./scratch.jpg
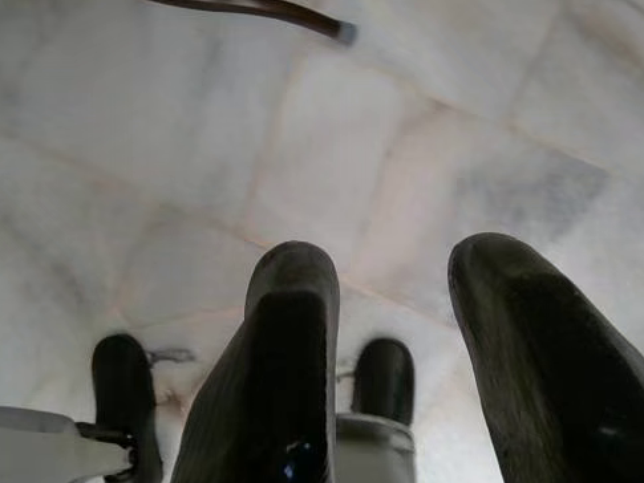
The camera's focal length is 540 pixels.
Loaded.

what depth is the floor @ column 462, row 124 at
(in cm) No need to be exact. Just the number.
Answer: 66
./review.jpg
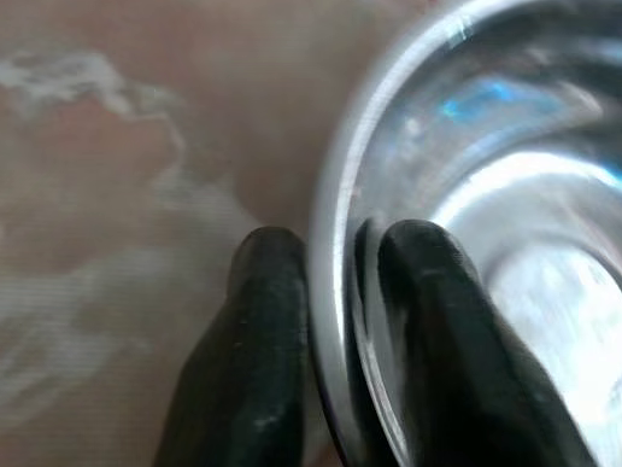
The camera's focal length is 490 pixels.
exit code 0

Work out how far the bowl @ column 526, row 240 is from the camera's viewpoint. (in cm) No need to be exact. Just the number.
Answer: 13
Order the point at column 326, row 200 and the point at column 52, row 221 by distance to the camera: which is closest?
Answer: point at column 326, row 200
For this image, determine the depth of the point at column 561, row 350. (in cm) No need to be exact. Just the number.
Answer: 12
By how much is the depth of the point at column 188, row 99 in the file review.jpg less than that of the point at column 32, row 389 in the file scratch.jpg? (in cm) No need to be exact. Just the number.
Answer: 54
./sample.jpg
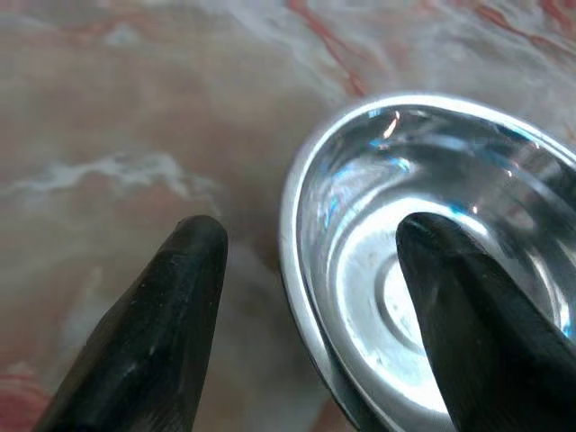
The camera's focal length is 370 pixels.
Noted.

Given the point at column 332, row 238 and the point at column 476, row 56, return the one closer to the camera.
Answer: point at column 332, row 238
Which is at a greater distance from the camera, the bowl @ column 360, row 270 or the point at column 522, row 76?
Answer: point at column 522, row 76
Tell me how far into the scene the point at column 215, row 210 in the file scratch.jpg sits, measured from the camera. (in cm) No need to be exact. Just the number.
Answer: 68
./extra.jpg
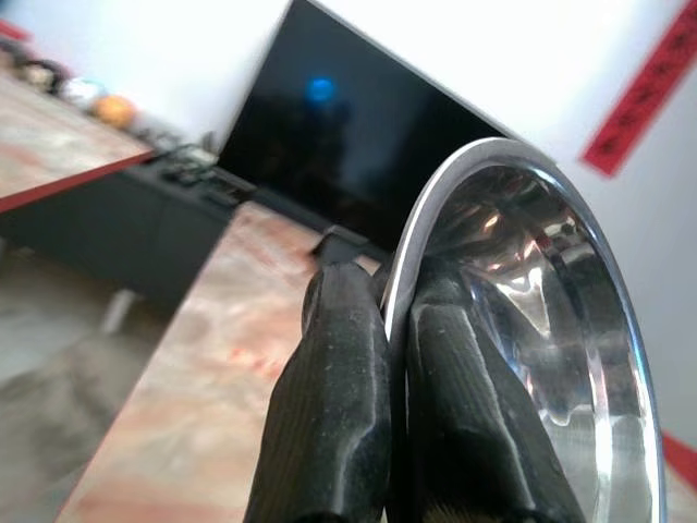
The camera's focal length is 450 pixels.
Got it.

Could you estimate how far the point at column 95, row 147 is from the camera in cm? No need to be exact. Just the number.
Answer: 85
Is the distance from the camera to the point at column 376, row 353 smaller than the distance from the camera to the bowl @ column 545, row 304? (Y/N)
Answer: Y
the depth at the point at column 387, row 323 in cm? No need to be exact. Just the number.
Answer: 8
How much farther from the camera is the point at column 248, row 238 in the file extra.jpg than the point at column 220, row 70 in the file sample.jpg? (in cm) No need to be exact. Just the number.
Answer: 59
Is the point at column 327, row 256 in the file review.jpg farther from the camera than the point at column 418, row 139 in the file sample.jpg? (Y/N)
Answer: N
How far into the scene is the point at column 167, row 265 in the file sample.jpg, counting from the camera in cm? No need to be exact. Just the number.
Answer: 7
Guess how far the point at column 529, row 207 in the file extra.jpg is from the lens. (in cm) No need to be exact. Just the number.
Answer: 16
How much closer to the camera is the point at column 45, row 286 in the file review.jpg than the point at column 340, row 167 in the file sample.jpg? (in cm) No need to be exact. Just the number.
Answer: 3
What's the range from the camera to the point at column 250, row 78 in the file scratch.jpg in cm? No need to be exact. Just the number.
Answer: 68
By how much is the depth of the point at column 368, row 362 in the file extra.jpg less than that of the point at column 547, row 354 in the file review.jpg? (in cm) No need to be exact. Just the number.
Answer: 6
